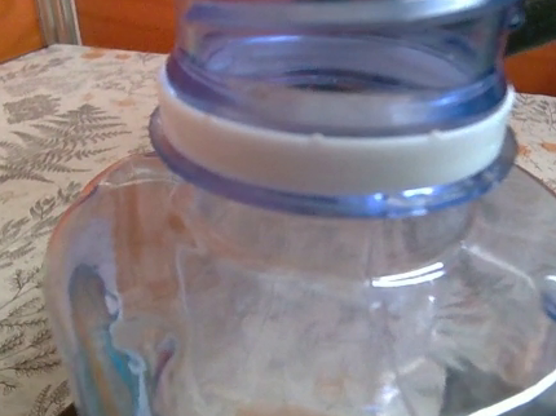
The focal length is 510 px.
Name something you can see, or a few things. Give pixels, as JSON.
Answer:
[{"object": "bluish bottle", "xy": [323, 312]}]

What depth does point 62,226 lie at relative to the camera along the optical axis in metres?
0.279

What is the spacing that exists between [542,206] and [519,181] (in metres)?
0.035

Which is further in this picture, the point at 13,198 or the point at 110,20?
the point at 110,20

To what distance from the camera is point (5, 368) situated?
0.225 meters

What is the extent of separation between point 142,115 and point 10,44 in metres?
0.327

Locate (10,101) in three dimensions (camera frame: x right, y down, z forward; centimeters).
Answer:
(-26.1, -10.4, 49.8)

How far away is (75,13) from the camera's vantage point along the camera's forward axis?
2.341ft

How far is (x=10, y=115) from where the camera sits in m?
0.466

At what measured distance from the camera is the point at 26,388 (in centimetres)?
21.6

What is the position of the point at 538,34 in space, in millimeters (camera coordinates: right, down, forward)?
(51, -34, 95)

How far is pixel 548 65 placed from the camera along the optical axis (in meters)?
0.581

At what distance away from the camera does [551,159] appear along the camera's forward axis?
1.358 ft

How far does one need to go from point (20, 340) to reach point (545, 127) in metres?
0.464

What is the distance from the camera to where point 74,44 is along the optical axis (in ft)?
2.394

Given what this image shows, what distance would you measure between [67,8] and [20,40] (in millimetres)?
79
